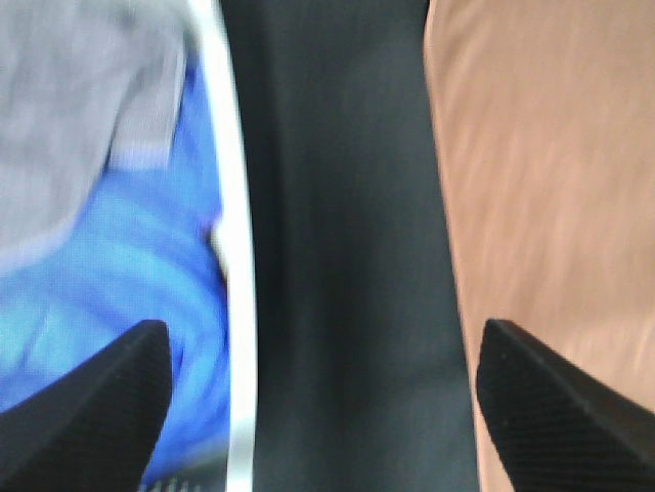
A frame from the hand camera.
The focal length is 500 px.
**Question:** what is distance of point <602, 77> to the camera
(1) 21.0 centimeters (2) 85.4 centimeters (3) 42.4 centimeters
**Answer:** (3) 42.4 centimeters

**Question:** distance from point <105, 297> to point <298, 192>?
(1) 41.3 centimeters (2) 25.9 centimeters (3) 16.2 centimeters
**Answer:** (3) 16.2 centimeters

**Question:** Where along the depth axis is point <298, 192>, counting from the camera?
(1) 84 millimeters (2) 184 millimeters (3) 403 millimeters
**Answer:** (3) 403 millimeters

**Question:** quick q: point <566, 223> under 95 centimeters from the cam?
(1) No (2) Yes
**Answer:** (2) Yes

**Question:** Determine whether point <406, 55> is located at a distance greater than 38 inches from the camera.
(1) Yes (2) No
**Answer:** (2) No

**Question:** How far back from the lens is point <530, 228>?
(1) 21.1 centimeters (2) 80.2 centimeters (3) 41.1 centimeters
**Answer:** (3) 41.1 centimeters

